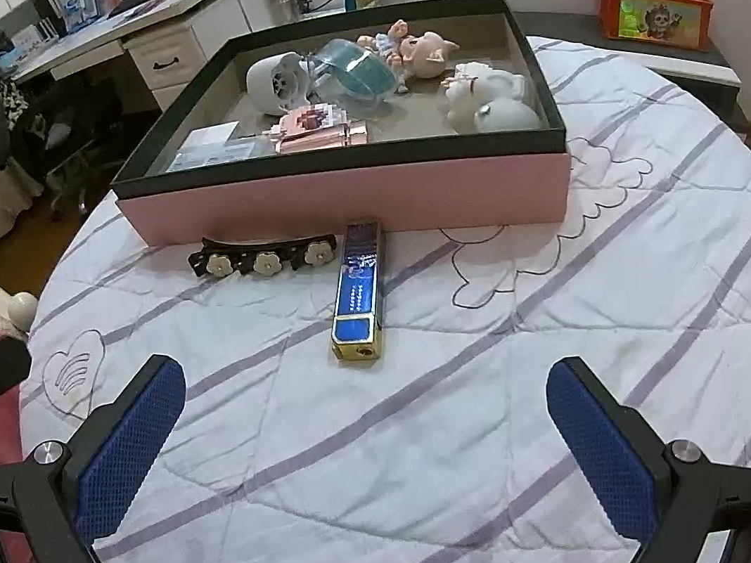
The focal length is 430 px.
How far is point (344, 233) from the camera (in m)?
0.234
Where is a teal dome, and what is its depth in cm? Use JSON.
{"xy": [361, 73], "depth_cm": 29.9}
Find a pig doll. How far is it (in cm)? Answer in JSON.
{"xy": [421, 52], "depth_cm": 32.0}
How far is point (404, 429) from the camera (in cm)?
16.4
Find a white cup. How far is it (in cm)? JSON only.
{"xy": [277, 81], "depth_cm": 33.2}
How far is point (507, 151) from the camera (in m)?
0.194
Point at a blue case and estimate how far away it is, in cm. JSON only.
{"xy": [359, 298], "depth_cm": 20.1}
